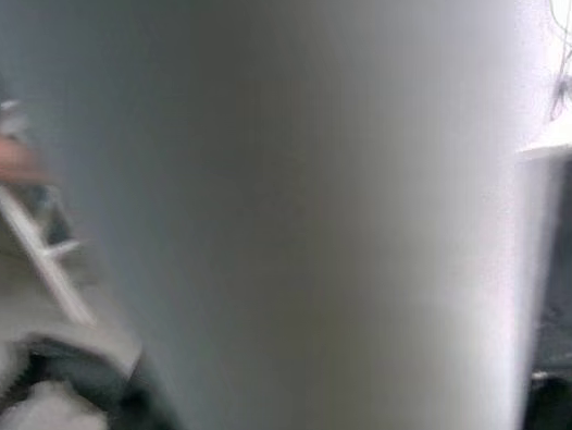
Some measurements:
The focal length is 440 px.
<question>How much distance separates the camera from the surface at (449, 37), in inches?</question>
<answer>1.3 in</answer>
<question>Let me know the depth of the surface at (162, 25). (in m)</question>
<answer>0.032 m</answer>
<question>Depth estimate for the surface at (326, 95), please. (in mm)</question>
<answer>34 mm</answer>
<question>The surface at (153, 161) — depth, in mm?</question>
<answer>37 mm</answer>
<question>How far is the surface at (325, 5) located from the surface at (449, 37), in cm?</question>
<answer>1.0 cm</answer>
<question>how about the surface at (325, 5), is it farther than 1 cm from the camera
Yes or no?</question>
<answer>Yes</answer>
